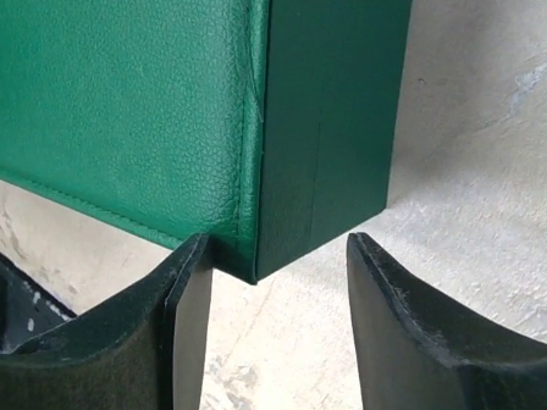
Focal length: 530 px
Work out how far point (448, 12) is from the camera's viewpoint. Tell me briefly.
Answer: In camera coordinates, point (448, 12) has a depth of 18.1 centimeters.
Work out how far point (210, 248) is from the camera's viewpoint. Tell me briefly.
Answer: In camera coordinates, point (210, 248) has a depth of 14.0 centimeters.
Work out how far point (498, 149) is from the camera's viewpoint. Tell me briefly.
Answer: In camera coordinates, point (498, 149) has a depth of 18.3 centimeters.
